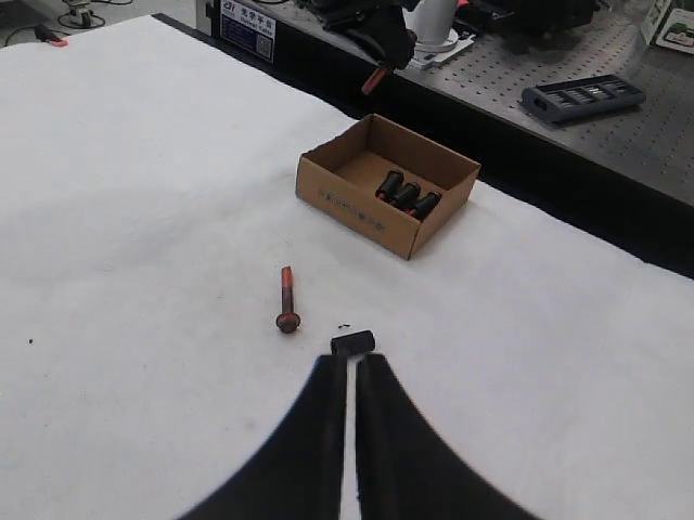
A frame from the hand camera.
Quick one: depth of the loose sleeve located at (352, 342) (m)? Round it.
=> 0.45 m
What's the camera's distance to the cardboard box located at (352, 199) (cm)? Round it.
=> 55 cm
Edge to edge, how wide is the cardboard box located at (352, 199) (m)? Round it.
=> 0.17 m
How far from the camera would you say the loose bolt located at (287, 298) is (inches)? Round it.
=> 19 in
